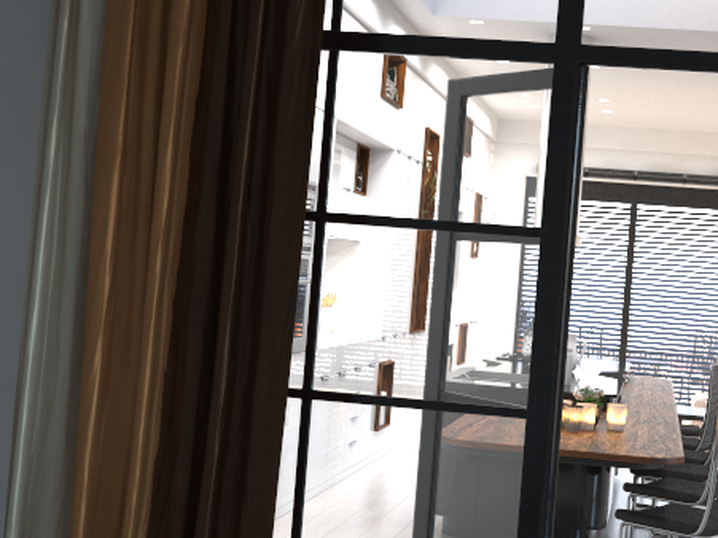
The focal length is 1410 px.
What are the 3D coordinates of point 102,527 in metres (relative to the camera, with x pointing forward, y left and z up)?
(3.88, 0.69, -0.70)

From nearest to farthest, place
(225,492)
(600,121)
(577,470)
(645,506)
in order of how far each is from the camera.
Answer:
(225,492)
(577,470)
(645,506)
(600,121)

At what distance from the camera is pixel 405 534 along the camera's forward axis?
13.2 ft

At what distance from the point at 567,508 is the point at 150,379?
14.1ft

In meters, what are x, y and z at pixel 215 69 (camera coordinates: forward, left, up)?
(3.84, 0.38, 0.54)

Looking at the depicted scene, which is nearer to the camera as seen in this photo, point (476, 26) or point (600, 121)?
point (476, 26)

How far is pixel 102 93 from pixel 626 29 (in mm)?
1458

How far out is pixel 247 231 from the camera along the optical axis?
3.80 m

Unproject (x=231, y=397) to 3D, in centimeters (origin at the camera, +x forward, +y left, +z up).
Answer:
(379, 34, -34)

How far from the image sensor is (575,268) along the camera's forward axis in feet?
54.3

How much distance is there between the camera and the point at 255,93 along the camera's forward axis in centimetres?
378

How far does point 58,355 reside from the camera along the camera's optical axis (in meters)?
3.94

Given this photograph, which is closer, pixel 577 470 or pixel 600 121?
pixel 577 470

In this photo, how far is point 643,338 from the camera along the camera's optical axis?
53.7ft

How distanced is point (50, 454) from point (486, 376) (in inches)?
48.0

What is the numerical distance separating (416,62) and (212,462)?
1263 millimetres

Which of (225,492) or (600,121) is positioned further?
(600,121)

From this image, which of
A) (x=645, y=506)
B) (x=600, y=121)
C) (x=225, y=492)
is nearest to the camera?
(x=225, y=492)

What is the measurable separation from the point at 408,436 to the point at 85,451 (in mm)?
890

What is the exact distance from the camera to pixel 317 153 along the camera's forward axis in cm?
410

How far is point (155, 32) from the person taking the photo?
3.89 metres

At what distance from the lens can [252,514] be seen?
12.1 ft

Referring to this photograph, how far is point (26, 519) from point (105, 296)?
2.15ft
